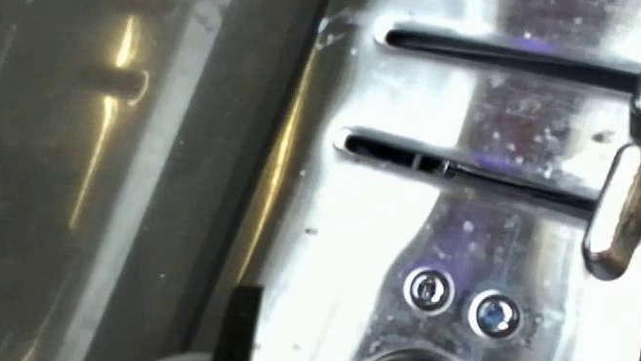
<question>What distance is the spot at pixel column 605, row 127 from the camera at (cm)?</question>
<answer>about 18.3 cm</answer>
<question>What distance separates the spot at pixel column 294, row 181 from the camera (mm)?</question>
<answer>about 225 mm</answer>
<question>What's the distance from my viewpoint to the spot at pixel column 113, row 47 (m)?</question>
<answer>about 0.208 m</answer>
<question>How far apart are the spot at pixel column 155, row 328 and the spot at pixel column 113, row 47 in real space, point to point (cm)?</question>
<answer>about 9.5 cm</answer>
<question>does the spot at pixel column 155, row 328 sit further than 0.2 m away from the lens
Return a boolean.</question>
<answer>true</answer>
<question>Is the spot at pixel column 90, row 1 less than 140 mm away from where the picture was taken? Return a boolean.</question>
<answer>false</answer>
